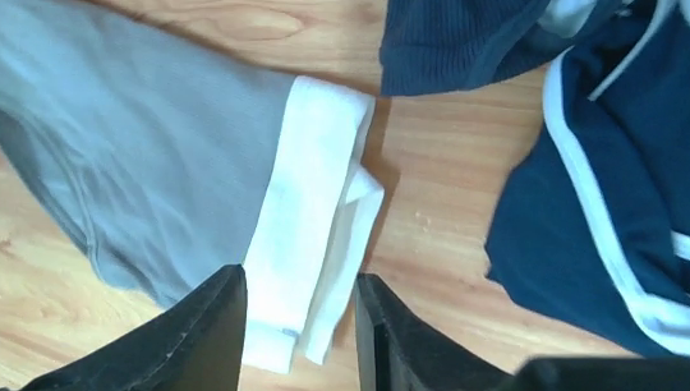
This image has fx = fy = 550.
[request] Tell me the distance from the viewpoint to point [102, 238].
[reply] Approximately 11.8 inches.
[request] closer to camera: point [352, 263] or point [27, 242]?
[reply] Point [352, 263].
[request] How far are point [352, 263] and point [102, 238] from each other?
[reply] Approximately 5.7 inches.
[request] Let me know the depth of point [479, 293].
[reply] Approximately 9.9 inches.
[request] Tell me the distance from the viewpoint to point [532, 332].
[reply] Approximately 9.8 inches.
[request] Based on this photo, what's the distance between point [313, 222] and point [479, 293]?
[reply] Approximately 3.3 inches.
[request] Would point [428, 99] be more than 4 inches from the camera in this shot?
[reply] Yes.
